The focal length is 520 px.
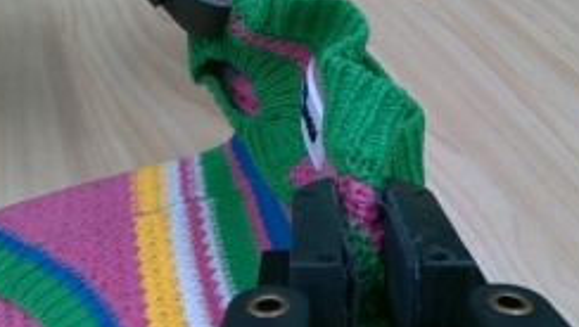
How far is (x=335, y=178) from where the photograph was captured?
10.8cm

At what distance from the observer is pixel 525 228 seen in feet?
0.737

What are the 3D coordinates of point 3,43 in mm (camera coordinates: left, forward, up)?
(171, 321, 72)

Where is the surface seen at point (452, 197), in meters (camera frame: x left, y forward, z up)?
(-0.076, 0.237, -0.016)

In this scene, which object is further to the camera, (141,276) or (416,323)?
(141,276)

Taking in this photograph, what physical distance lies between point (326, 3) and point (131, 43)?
0.212 meters

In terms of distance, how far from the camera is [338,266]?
0.240 ft

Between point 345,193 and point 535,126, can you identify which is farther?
point 535,126

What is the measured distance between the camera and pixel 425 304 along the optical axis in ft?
0.236

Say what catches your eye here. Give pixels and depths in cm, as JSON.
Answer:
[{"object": "sweater", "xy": [29, 292], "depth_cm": 20.6}]

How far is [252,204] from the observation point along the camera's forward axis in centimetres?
23.0

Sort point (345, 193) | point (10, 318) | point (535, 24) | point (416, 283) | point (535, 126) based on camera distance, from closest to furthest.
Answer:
1. point (416, 283)
2. point (345, 193)
3. point (10, 318)
4. point (535, 126)
5. point (535, 24)

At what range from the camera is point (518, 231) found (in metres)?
0.224

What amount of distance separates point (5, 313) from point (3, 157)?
88 mm

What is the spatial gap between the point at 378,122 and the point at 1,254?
180 mm

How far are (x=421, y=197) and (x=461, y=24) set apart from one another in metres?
0.273

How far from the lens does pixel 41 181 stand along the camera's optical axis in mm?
247

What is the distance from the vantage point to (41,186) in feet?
0.806
